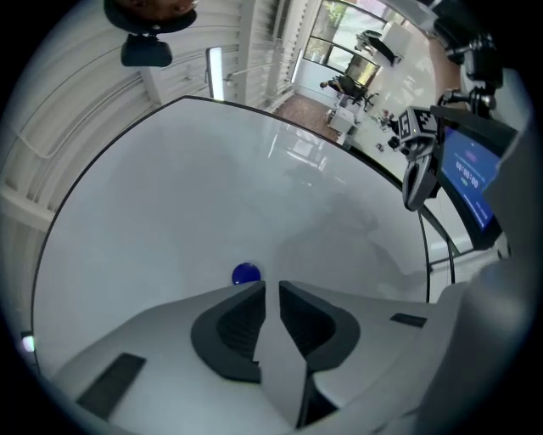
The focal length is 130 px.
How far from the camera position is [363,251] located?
7.84 inches

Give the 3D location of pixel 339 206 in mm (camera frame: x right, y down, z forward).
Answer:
(128, -16, 226)

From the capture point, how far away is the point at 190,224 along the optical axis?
0.605ft

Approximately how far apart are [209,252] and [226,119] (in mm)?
329

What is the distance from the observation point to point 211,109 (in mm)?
298

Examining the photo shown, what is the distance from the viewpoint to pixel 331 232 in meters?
0.20

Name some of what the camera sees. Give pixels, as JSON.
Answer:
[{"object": "blue magnet", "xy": [247, 274]}]

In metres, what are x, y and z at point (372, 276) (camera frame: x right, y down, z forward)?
(0.180, 0.110, 0.184)

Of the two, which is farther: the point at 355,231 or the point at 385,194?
the point at 385,194

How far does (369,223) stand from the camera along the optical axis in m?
0.22

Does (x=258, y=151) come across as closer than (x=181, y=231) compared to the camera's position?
No

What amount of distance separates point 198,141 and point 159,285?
29.0 cm

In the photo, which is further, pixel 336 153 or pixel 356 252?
pixel 336 153

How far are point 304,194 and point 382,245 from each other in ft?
0.64

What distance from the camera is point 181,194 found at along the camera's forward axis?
19.8 centimetres

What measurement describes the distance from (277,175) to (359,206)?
17.8cm

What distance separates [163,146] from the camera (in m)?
0.23

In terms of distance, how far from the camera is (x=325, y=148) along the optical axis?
29.0cm
